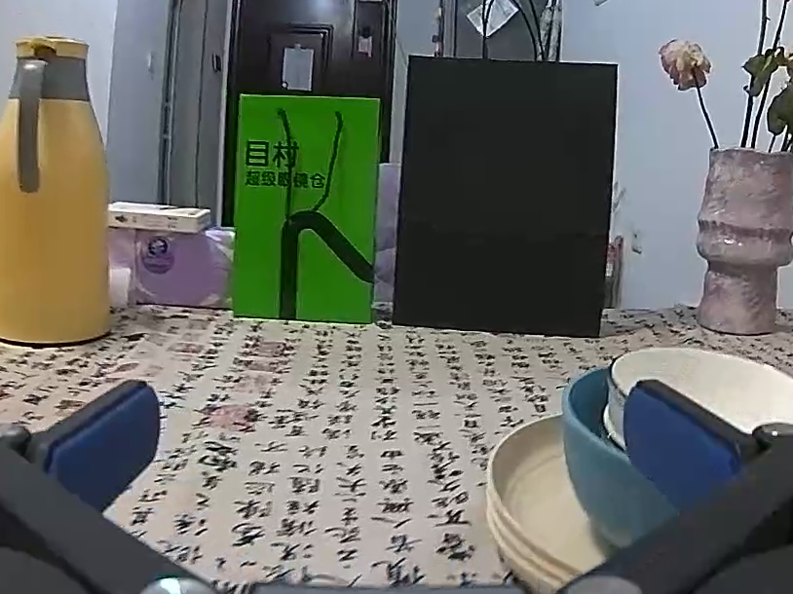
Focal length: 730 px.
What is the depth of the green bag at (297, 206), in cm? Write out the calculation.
Physical size ~ 17.7 cm
Edge pixels: (234, 203), (374, 210)
Size in the image = sqrt((374 - 234)**2 + (210 - 203)**2) = 140 px
Depth = focal length * physical size / size in the image = 730 * 17.7 / 140 = 92.3 cm
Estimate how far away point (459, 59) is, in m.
0.897
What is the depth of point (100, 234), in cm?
75.2
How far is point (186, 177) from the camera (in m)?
4.452
